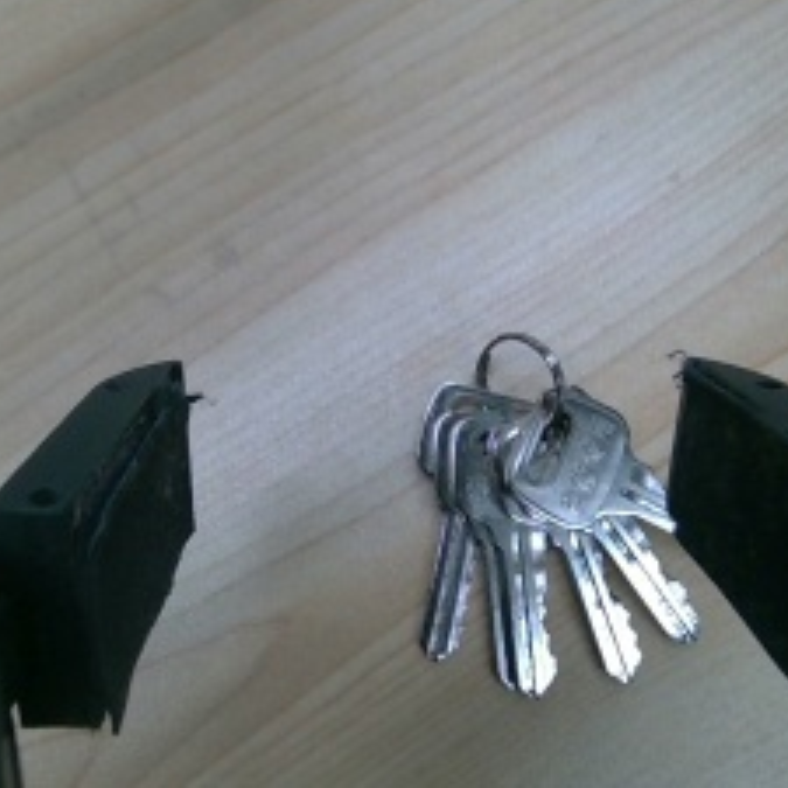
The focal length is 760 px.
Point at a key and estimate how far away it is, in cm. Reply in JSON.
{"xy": [513, 541], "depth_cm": 14.3}
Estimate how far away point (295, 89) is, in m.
0.172
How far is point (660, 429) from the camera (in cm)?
15.1
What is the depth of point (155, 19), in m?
0.178
